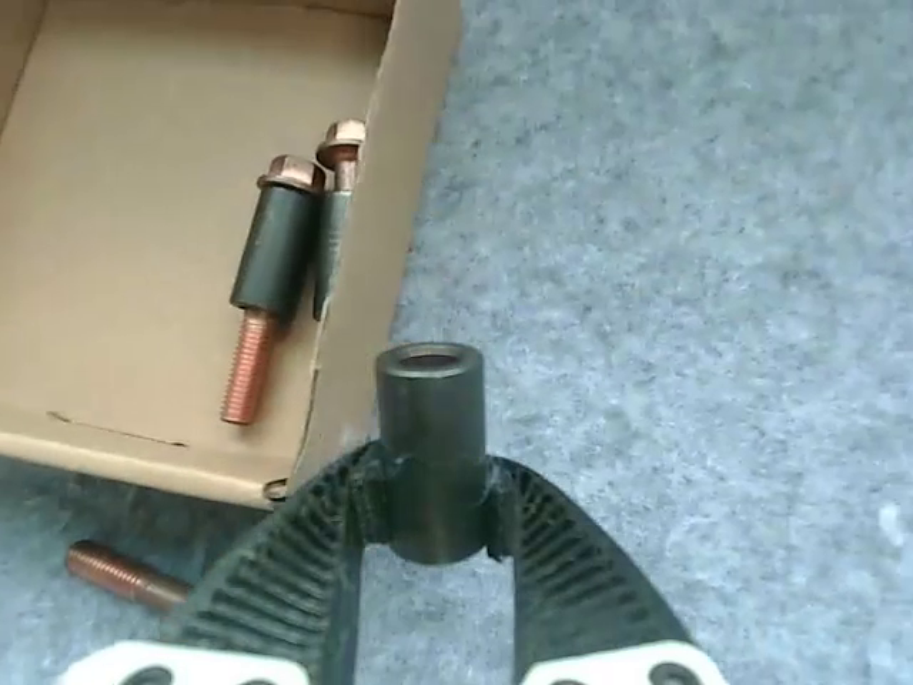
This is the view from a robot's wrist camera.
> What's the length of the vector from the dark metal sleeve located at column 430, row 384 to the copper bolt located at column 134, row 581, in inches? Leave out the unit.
5.0
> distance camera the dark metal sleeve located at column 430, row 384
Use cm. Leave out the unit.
9.7
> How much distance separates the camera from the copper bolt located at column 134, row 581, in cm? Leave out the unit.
17.3
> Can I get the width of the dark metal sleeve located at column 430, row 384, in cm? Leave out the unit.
1.6
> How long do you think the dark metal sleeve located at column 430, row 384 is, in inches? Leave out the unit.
1.4
